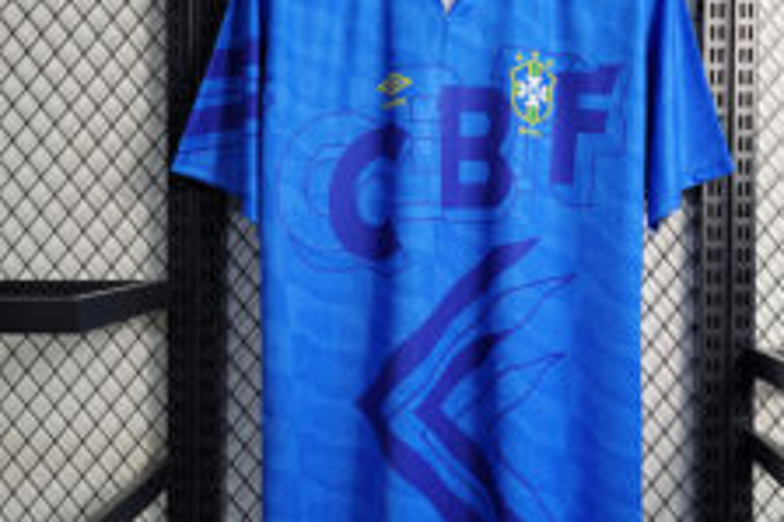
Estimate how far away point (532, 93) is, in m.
1.08
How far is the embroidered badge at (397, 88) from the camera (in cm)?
108.0
